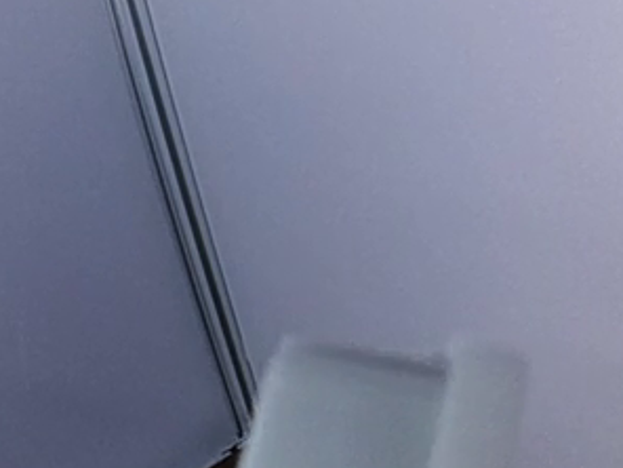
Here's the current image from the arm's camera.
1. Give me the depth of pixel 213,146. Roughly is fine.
About 69 centimetres
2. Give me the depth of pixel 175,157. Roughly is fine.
About 72 centimetres
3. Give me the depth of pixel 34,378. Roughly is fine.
About 67 centimetres
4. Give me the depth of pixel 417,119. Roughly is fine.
About 47 centimetres
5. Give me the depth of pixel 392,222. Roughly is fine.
About 53 centimetres
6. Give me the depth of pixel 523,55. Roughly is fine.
About 39 centimetres
